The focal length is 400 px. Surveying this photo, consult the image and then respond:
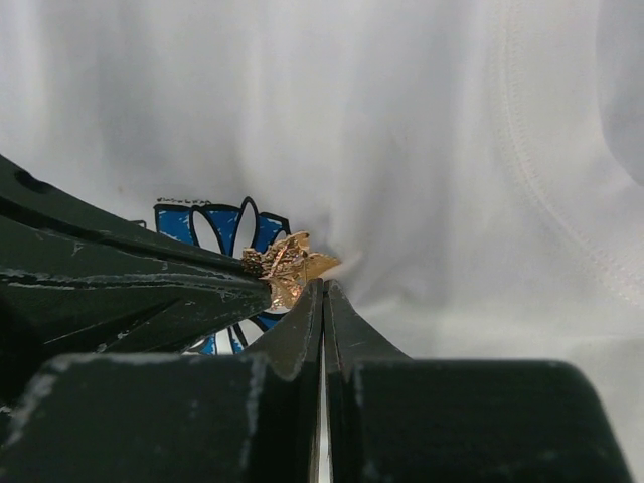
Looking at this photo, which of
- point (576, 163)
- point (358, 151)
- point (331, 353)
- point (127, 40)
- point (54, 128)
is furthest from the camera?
point (54, 128)

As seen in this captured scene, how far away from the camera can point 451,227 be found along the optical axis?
0.14m

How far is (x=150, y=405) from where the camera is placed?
0.106ft

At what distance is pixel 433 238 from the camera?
14.2cm

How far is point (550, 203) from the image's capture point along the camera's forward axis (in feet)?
0.42

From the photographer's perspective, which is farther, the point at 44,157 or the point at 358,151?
the point at 44,157

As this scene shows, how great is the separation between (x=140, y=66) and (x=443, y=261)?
0.493 feet

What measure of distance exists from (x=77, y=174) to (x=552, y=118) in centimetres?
20.4

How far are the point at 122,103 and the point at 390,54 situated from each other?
12.0cm

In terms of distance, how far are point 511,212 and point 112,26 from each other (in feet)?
0.59

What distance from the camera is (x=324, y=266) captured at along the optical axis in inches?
5.93

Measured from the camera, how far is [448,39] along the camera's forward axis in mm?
129

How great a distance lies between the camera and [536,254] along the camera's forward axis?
13.1cm

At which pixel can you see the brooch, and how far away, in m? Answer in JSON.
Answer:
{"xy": [290, 264], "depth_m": 0.146}

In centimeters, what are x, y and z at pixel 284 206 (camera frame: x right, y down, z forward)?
(-1.7, -1.5, 15.7)

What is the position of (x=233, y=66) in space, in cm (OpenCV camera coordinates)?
(-3.7, -7.0, 15.4)

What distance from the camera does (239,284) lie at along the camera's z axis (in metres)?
0.13
